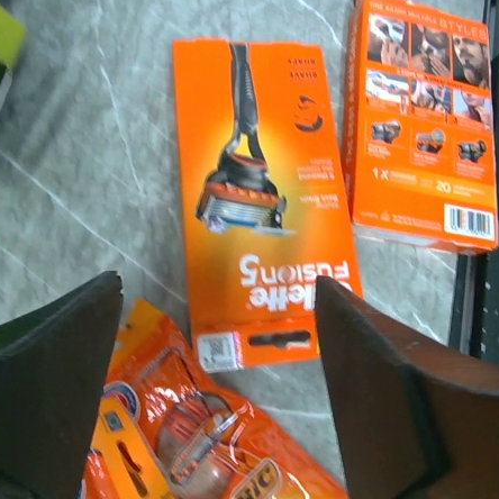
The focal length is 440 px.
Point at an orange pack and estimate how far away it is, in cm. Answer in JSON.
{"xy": [417, 153], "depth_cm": 28.3}
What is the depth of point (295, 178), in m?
0.265
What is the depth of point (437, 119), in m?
0.293
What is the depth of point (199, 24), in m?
0.308
